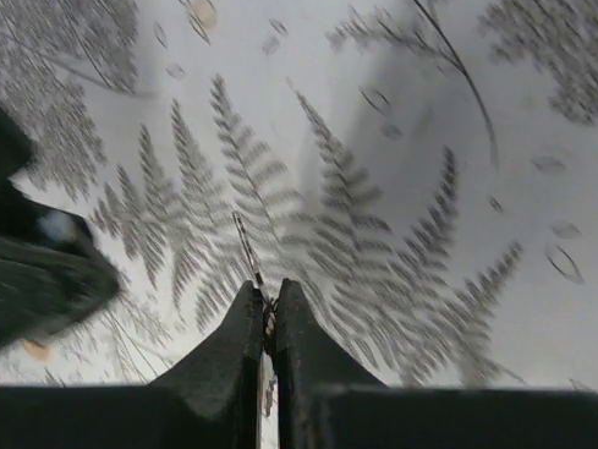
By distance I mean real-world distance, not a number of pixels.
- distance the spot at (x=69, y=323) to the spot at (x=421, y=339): 10.0 cm
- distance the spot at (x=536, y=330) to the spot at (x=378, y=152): 6.0 cm
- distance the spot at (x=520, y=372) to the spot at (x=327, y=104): 8.6 cm
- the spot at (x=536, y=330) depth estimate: 13.4 cm
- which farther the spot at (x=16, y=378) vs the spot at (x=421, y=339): the spot at (x=16, y=378)
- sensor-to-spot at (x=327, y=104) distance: 14.4 cm
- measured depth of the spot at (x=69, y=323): 14.7 cm
